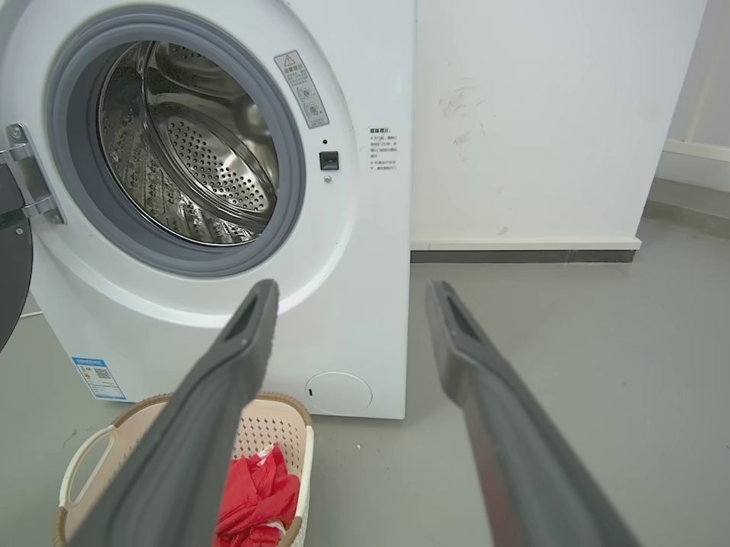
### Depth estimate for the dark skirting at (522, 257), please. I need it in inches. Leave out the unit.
44.8

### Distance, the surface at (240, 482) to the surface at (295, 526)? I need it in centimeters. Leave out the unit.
14.4

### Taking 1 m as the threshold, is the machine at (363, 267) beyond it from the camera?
nope

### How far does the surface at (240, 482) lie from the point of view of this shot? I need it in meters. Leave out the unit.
0.518

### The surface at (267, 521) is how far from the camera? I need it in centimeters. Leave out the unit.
47.2

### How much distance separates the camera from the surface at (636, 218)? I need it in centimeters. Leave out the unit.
105.5

